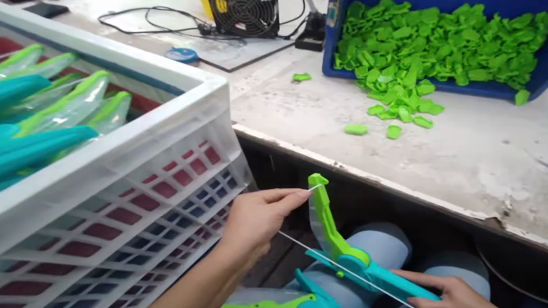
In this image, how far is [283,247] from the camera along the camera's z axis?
0.976 metres

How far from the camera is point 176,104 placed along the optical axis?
30.7 centimetres

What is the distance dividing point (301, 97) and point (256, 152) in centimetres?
17.1

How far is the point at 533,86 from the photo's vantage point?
469mm

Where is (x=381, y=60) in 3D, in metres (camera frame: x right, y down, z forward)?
(0.228, -0.257, 0.535)

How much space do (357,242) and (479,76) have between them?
54.6cm

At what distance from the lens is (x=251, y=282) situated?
88.6 cm

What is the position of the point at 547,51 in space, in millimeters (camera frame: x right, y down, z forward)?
(574, -287, 472)

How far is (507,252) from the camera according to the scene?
1.754 feet

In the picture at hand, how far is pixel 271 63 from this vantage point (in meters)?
0.635

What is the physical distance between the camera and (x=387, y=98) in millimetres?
502

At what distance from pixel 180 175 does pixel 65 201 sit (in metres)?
0.130

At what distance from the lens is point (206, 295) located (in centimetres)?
23.7

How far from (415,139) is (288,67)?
363 mm

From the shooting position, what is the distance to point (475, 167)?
0.379 m

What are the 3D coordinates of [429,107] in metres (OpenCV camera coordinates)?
(0.313, -0.126, 0.486)
